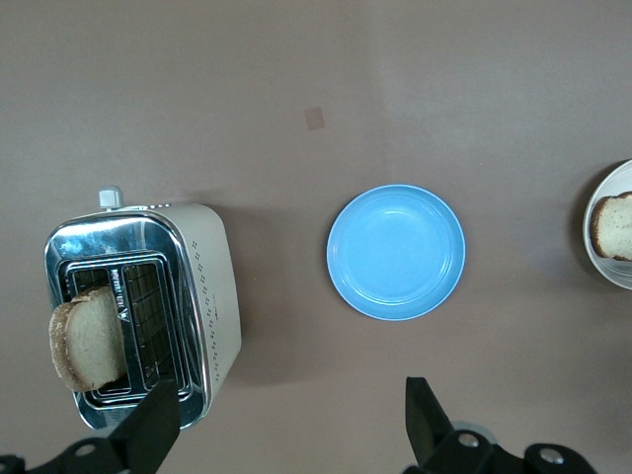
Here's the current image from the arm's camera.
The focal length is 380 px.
<question>Which way — left or right — should the gripper slide to line up with the toast slice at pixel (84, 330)?</question>
<answer>left</answer>
<question>Is the toaster right or left of the gripper's fingertips from this viewpoint?</question>
<answer>left</answer>
<question>Down or up — which way should the gripper shift in the frame to retreat from the toaster?</question>
<answer>down</answer>
<question>The toaster doesn't move. Which direction in the frame, up or down, does the toast slice have to travel to reach it?</question>
<answer>up</answer>
<question>Is 30 cm forward too far, in the sense that the gripper's fingertips would go past the toaster?</question>
<answer>yes</answer>
